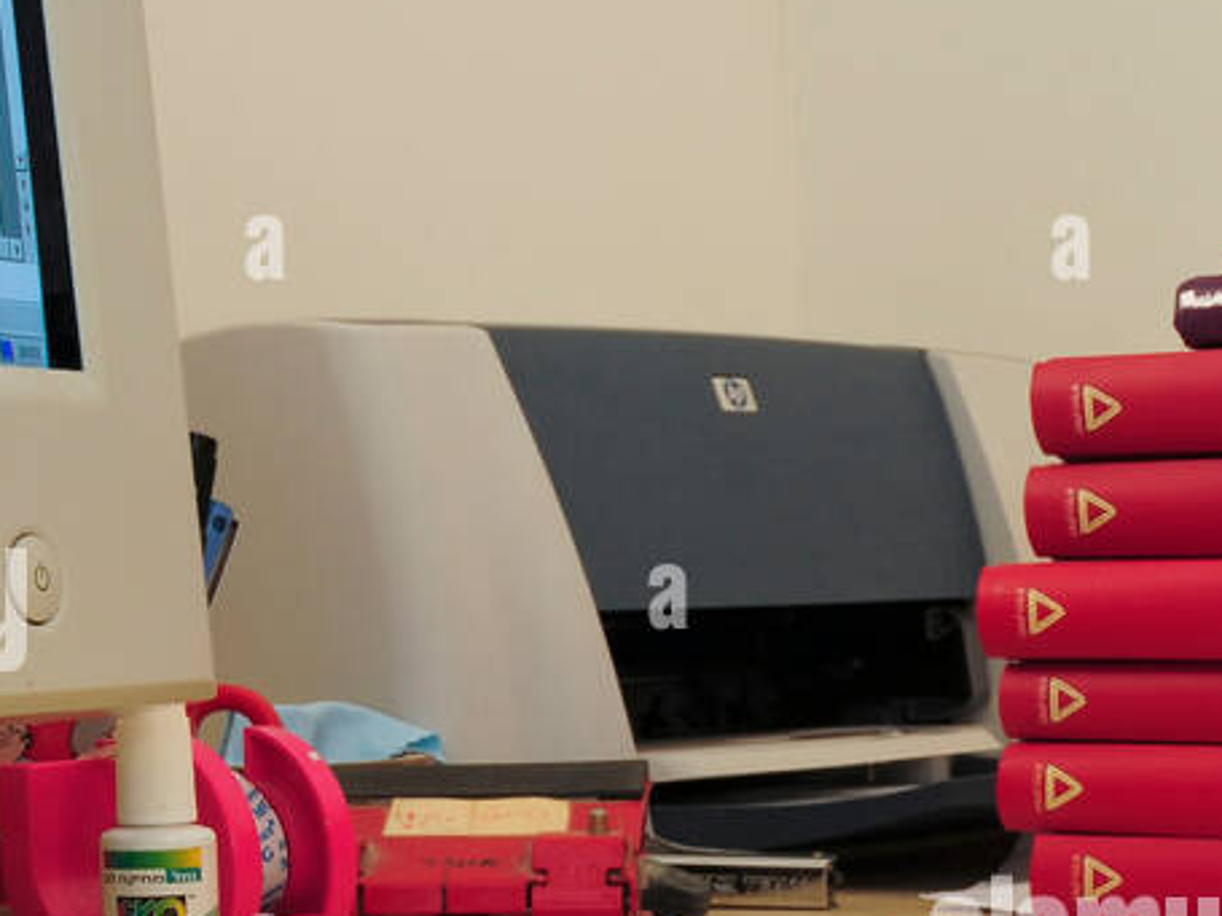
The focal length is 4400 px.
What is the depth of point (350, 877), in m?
1.000
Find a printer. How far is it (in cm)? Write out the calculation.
Location: (629, 560)
Edge pixels: (224, 476), (970, 629)
Size in pixels = √((970 - 224)² + (629 - 476)²) = 762 px
Real size ≈ 22.4 cm
Distance from the camera = focal length · real size / size in pixels = 4400 · 22.4 / 762 = 129.3 cm
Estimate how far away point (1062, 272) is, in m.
1.657
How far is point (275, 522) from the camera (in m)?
1.278
